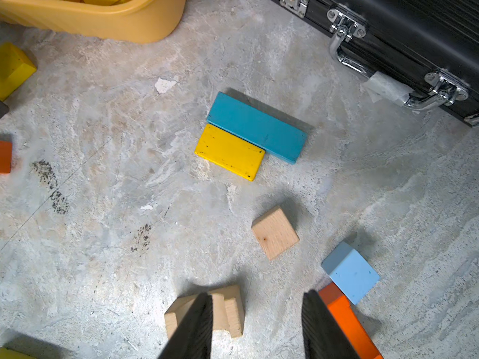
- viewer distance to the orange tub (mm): 206
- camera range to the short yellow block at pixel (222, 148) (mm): 225
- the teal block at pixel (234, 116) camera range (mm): 228
